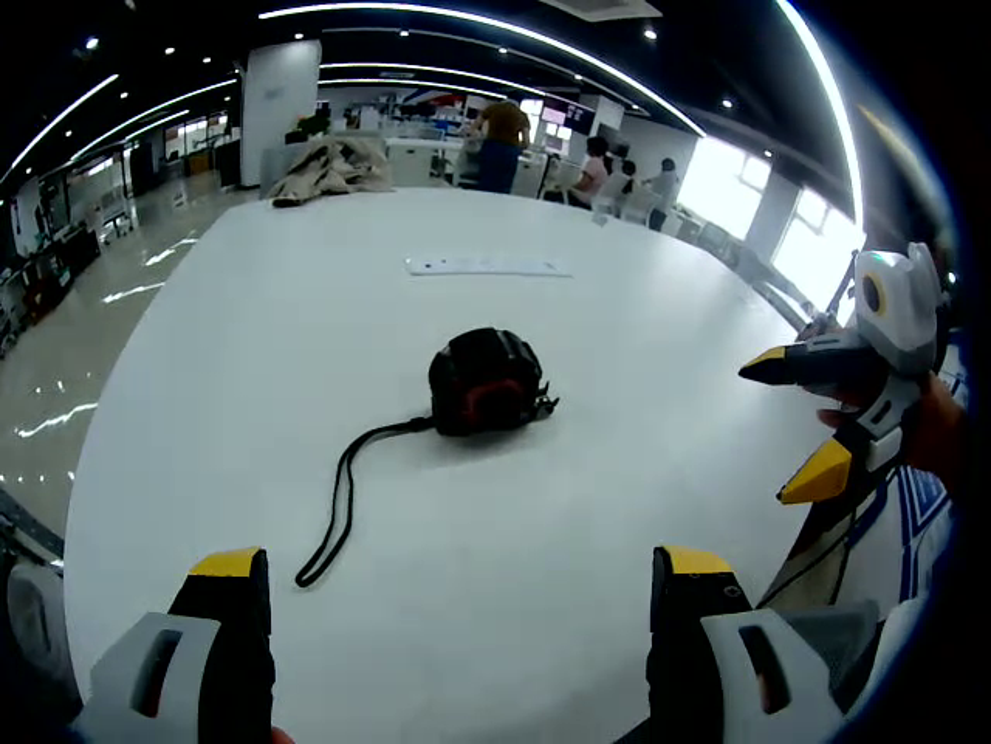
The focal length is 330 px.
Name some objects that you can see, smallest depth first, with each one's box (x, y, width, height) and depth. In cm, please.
1. black tape measure: [296, 327, 263, 260]; 23.0 cm
2. white power strip: [406, 257, 165, 20]; 49.2 cm
3. beige jacket: [268, 136, 124, 72]; 78.4 cm
4. white chair: [389, 144, 45, 44]; 256.1 cm
5. white chair: [592, 172, 37, 43]; 268.2 cm
6. white chair: [545, 158, 37, 33]; 299.9 cm
7. white chair: [621, 186, 40, 40]; 311.7 cm

